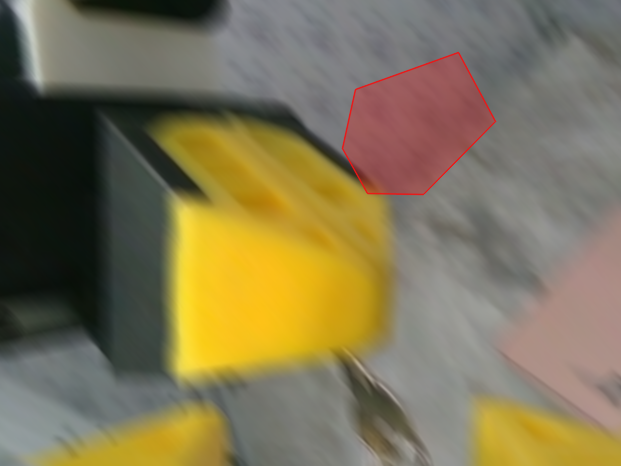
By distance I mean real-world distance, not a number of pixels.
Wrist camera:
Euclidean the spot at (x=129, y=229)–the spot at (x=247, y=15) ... 68 cm.
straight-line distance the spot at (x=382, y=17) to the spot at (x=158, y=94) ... 72 cm.
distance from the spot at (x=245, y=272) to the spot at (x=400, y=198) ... 81 cm.
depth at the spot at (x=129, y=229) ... 12 cm.
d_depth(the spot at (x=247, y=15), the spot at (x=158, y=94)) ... 59 cm.
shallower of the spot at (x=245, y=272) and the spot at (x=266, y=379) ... The spot at (x=245, y=272).
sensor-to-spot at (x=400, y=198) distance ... 89 cm.
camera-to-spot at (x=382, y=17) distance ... 80 cm.
